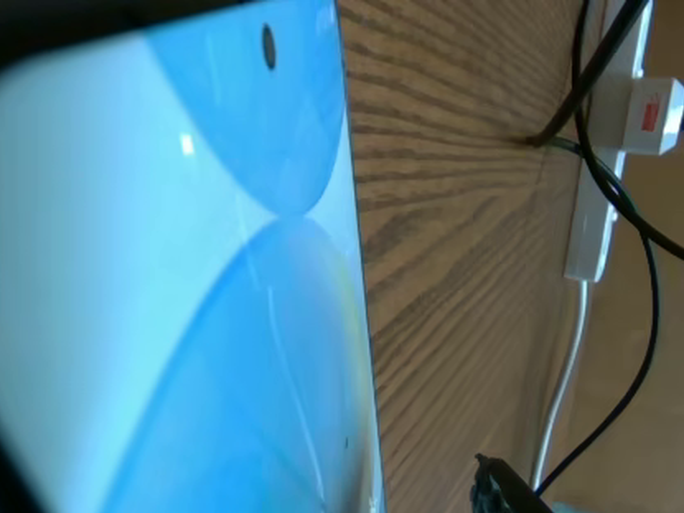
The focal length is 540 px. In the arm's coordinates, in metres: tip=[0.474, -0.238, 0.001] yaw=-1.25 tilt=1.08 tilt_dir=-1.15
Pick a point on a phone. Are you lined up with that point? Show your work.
Phone: at (98, 198)
Where the gripper would land, going straight down: (295, 462)
Gap right in the picture: about -0.035 m
Gap up in the picture: about 0.056 m
Picture right, in the arm's axes = (cos(yaw), sin(yaw)) = (cos(-1.25), sin(-1.25)) = (0.315, -0.949)
Picture up, in the arm's axes = (-sin(yaw), cos(yaw)) = (0.949, 0.315)
Move = gap right * picture right + gap up * picture up = -0.035 * (0.315, -0.949) + 0.056 * (0.949, 0.315) = (0.042, 0.051) m
New position = tip + move = (0.474, -0.238) + (0.042, 0.051) = (0.516, -0.187) m
Length of the move = sqrt(0.042^2 + 0.051^2) = 0.066 m
Lined up (within 0.02 m)? 0.066 >= 0.02, so no
